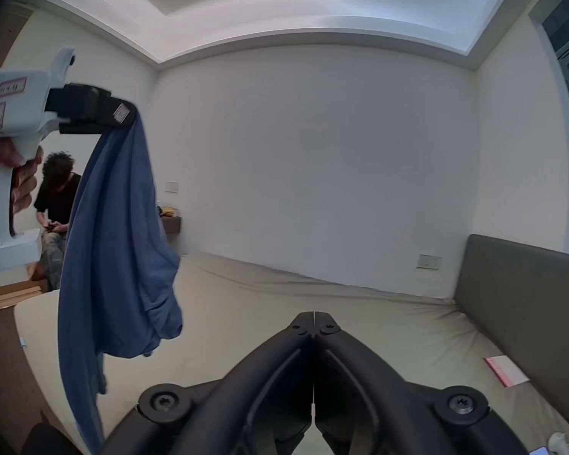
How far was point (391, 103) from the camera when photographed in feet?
4.027

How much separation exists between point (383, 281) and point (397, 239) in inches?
11.92

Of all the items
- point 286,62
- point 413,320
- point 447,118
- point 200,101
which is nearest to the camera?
point 413,320

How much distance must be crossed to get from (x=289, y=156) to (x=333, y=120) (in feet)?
1.351

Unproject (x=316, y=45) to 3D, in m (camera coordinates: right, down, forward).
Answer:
(0.208, -1.503, 1.351)

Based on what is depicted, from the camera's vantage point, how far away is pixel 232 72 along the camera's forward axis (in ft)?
5.223

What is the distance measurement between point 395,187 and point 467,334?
39.48 inches

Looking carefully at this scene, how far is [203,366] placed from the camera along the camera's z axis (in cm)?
55.4

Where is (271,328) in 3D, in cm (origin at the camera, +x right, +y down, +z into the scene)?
(-6.2, 41.3, 82.4)

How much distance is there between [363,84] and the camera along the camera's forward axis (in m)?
1.276

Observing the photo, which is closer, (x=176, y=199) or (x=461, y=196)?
(x=461, y=196)

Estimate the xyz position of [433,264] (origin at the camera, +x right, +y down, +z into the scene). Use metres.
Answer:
(1.008, 0.264, 1.223)

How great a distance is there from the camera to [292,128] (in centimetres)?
146.1

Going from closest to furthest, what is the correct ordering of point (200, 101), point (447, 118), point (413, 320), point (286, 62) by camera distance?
point (413, 320), point (447, 118), point (286, 62), point (200, 101)

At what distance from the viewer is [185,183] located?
1.784 metres

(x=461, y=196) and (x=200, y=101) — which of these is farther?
(x=200, y=101)

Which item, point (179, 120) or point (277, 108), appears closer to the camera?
point (277, 108)

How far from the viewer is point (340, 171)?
1.381m

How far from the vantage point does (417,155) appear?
3.968 feet

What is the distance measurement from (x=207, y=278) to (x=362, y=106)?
1.532 meters

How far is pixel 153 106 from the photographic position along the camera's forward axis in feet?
6.292

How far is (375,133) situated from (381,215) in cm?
57.0

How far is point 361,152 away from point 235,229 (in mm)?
1086
